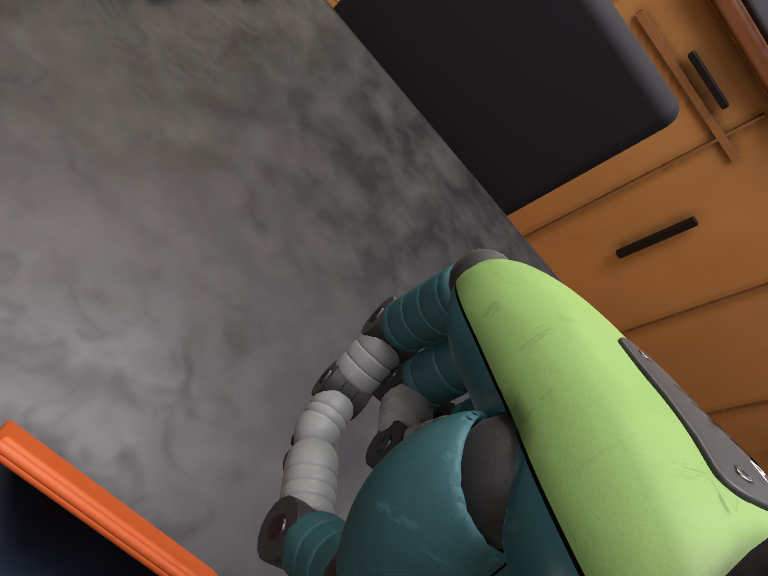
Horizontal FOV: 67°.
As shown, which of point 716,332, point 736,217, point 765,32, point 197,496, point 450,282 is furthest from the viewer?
point 716,332

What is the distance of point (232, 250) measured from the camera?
1.445 ft

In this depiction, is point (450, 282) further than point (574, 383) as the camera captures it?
Yes

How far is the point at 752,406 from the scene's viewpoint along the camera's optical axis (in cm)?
215.9

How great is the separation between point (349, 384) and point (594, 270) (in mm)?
2016

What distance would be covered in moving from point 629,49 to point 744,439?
210.9 centimetres

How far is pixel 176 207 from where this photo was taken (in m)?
0.422

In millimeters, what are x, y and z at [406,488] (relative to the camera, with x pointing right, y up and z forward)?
(4, -34, 100)

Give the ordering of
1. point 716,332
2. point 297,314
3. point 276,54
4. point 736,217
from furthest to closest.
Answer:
point 716,332 > point 736,217 > point 276,54 > point 297,314

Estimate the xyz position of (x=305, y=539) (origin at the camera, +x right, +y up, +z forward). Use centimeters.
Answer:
(-1.8, -5.9, 13.7)

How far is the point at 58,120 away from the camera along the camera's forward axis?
386 millimetres

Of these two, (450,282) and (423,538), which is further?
(450,282)

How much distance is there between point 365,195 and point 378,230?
3.8 centimetres

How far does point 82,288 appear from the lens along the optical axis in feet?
1.168

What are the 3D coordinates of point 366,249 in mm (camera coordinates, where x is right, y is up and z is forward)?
(-16, 36, 542)

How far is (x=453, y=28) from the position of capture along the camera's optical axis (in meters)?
0.792

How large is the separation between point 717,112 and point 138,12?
159.5 centimetres

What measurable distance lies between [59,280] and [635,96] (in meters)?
0.710

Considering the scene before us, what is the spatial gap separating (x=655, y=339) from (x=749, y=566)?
2.293m

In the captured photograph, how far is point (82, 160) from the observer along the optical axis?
387 millimetres

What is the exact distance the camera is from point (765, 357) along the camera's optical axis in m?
2.024

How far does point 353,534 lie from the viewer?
0.359 ft

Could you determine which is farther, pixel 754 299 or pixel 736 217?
pixel 754 299
